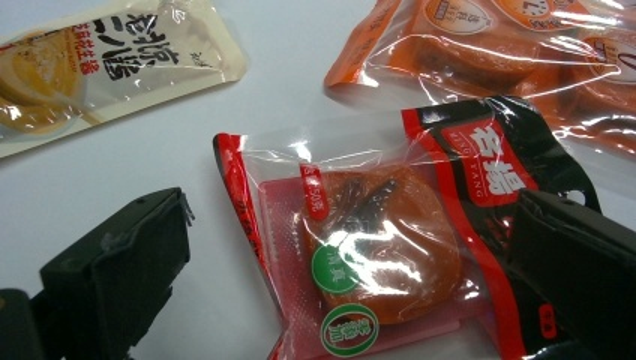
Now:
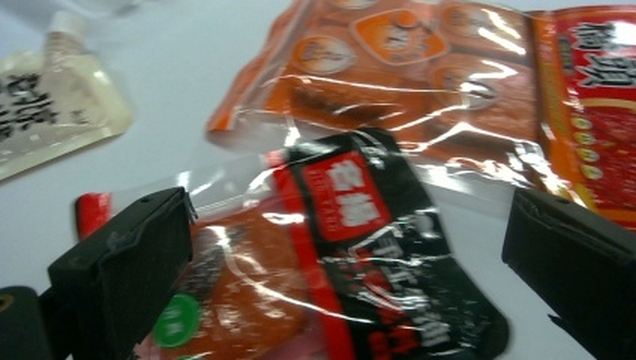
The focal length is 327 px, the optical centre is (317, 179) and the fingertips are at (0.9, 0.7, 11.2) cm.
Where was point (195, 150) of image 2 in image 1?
[316, 103]
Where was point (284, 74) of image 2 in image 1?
[415, 32]
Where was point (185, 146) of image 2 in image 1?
[304, 97]
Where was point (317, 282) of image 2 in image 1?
[471, 247]
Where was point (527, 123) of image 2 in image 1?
out of view
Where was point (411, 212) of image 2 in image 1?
[561, 187]
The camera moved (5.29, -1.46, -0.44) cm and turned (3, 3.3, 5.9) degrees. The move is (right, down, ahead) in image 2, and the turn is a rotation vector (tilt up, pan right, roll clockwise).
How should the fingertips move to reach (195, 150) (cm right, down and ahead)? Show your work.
In image 1: (316, 103)
Lens distortion: small
With the camera's turn undone = (316, 103) rotated by (-3, -3.3, -5.9) degrees = (290, 122)
Parallax in x = 290 − 195 = 95 px
Pixels from centre = 290 − 317 = -27 px
Depth = (focal length × move right − pixels from centre × move ahead) / parallax = (327 × 5.29 − (-27) × (-0.44)) / 95 = (1729.83 − 11.88) / 95 = 1717.95 / 95 = 18.1 cm
Right of the camera = (x − centre x) × depth / focal length = (195 − 317) × 18.1 / 327 = -6.8 cm
Down from the camera = (y − centre y) × depth / focal length = (150 − 179) × 18.1 / 327 = -1.6 cm
From the fingertips = (right, down, depth) − fingertips = (-6.8, -1.6, 18.1) − (0.9, 0.7, 11.2) = (-7.7, -2.3, 6.9) cm
Between the fingers? no
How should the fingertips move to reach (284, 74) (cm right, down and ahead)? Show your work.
In image 1: (415, 32)
Lens distortion: small
With the camera's turn undone = (415, 32) rotated by (-3, -3.3, -5.9) degrees = (379, 46)
Parallax in x = 379 − 284 = 95 px
Pixels from centre = 379 − 317 = 62 px
Depth = (focal length × move right − pixels from centre × move ahead) / parallax = (327 × 5.29 − 62 × (-0.44)) / 95 = (1729.83 − (-27.28)) / 95 = 1757.11 / 95 = 18.5 cm
Right of the camera = (x − centre x) × depth / focal length = (284 − 317) × 18.5 / 327 = -1.9 cm
Down from the camera = (y − centre y) × depth / focal length = (74 − 179) × 18.5 / 327 = -5.9 cm
From the fingertips = (right, down, depth) − fingertips = (-1.9, -5.9, 18.5) − (0.9, 0.7, 11.2) = (-2.8, -6.6, 7.3) cm
Between the fingers? no
